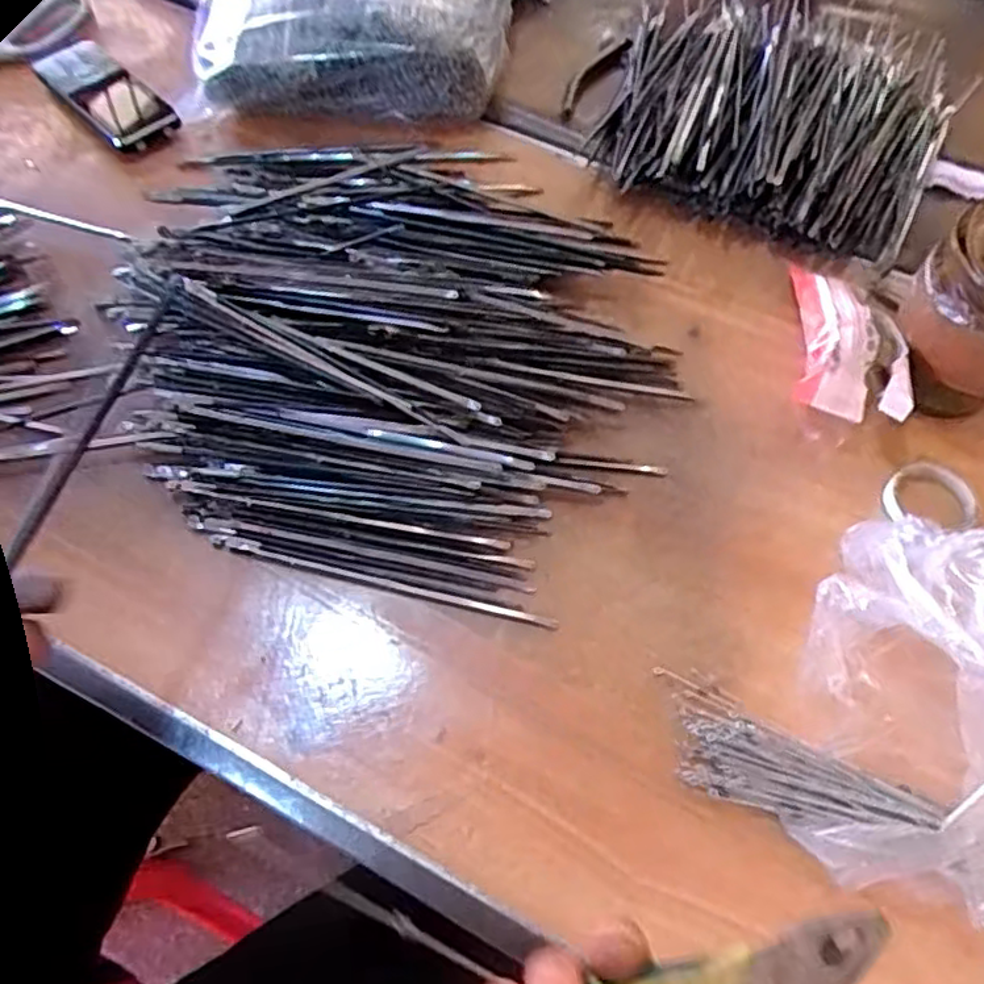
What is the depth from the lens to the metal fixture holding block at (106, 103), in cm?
56.8
